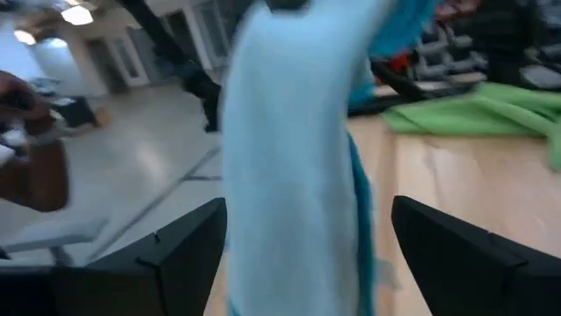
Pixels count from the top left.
Query: does the point at x=494, y=264 exceed 35 millimetres in distance from the camera
Result: yep
Query: does the point at x=168, y=105 exceed 10000 millimetres in distance from the camera
Result: nope
Query: does the point at x=536, y=78 exceed 900 millimetres in distance from the camera
Result: nope
Query: does the point at x=523, y=252 exceed 100 millimetres in distance from the camera
Result: nope
